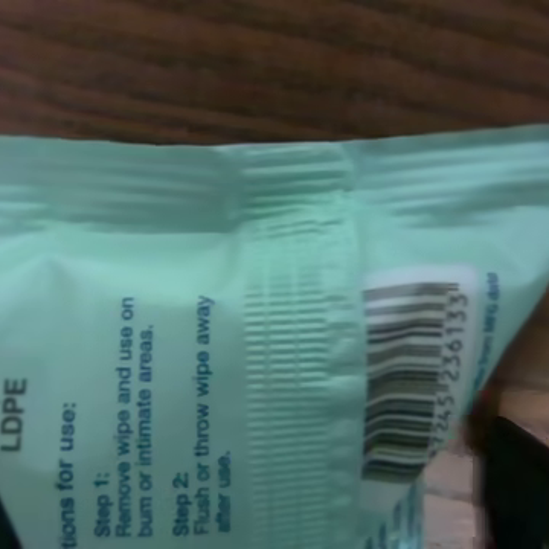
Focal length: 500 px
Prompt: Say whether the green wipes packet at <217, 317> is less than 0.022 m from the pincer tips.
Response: no

